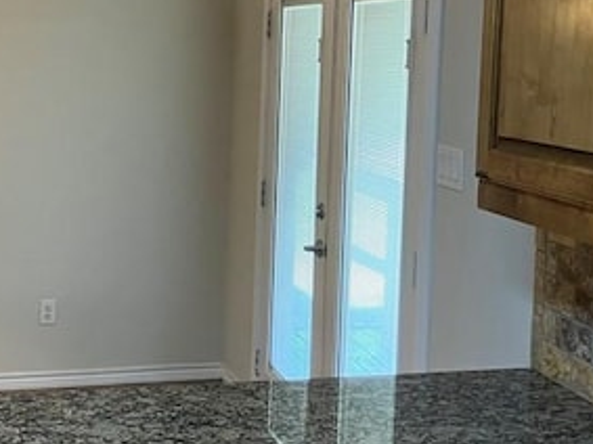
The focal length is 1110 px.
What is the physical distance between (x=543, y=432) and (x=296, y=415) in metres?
0.47

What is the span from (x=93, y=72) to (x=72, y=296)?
1025 millimetres

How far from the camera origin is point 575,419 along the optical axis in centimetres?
224

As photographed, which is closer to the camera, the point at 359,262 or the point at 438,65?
the point at 438,65

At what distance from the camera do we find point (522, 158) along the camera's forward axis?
1918 millimetres

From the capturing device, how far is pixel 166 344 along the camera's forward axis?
5.24m

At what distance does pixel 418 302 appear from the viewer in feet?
10.6

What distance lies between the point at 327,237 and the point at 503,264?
1.20 metres

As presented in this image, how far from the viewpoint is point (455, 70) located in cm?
299

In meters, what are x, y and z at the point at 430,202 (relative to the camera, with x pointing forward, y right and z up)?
(3.16, 0.38, 0.06)

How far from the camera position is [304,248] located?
4.19 m

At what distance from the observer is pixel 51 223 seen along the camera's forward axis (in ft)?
16.3

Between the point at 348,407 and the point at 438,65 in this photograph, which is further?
the point at 438,65

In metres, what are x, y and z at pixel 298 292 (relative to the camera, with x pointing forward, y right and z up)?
(4.31, 0.01, -0.27)

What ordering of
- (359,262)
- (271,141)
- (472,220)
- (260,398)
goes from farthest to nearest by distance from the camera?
(271,141) > (359,262) > (472,220) > (260,398)

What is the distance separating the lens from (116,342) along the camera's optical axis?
5.16 m

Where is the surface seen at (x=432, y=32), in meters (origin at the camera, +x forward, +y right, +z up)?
(3.07, 0.38, 0.53)

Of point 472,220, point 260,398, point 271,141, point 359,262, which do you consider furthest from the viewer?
point 271,141

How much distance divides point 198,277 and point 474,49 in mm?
2622

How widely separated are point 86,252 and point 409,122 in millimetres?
2254

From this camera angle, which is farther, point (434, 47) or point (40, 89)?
point (40, 89)

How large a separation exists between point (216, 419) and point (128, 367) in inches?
125

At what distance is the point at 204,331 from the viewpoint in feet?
17.3
